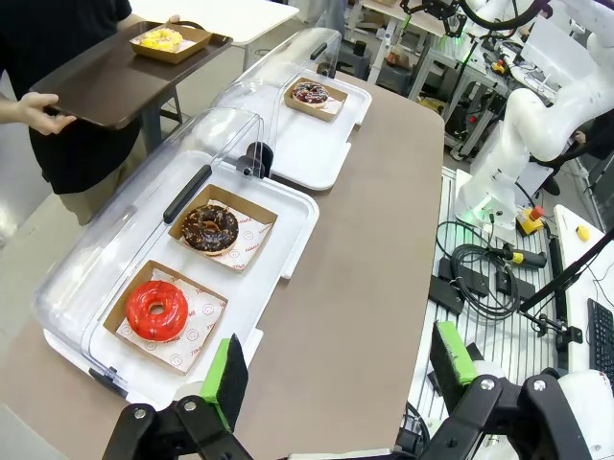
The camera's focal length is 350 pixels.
Query: Width of the chocolate donut near column 209, row 230 please.
Result: Around 0.091 m.
Query: Distance between the red-glazed donut near column 158, row 328 and the chocolate donut near column 209, row 230 please
Result: Around 0.185 m.
Query: How far away does the red-glazed donut near column 158, row 328 sit from the point where this was shot?
Result: Around 0.437 m.
